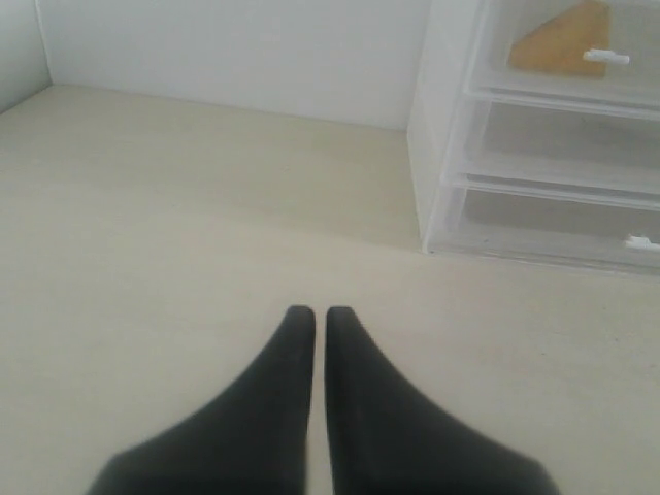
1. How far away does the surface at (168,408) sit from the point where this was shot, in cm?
31.6 centimeters
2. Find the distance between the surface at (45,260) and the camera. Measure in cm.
42.1 centimeters
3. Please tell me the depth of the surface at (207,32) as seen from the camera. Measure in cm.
66.5 centimeters
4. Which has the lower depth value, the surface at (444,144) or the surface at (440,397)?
the surface at (440,397)
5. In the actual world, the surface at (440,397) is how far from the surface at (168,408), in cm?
17.6 centimeters
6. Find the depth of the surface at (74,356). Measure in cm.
34.3 centimeters
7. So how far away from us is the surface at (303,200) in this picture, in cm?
53.2 centimeters
